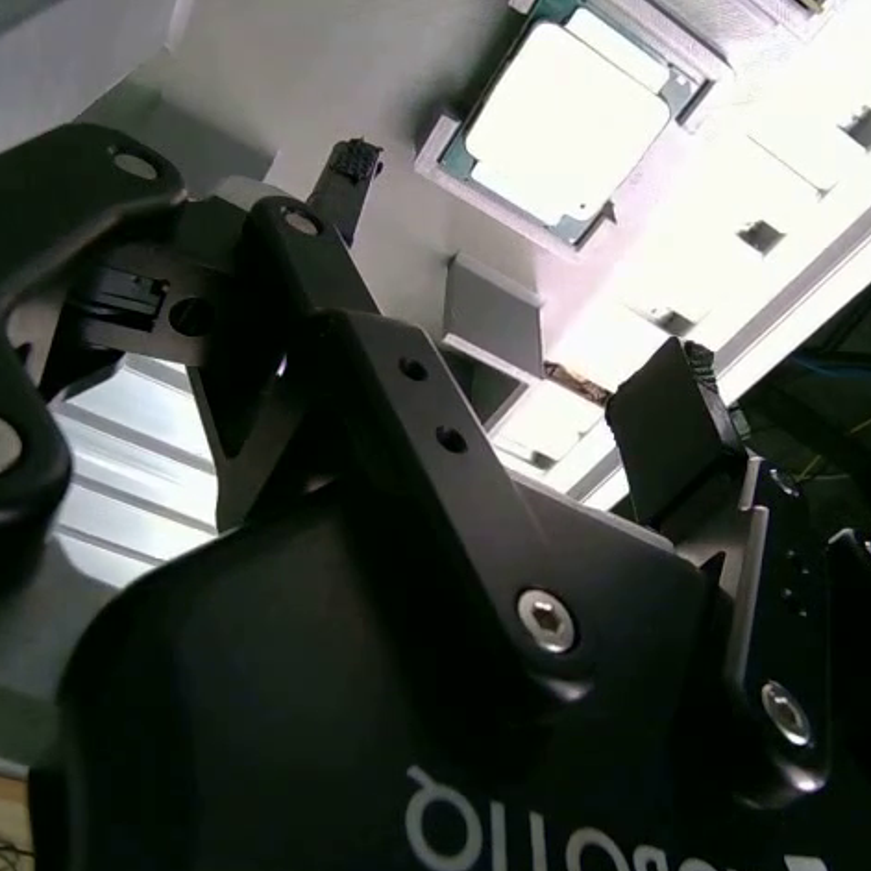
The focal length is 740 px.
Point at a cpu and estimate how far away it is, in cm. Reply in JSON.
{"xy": [588, 113], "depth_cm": 19.1}
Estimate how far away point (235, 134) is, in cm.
21.0
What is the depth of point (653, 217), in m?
0.23
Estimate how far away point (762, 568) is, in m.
0.10
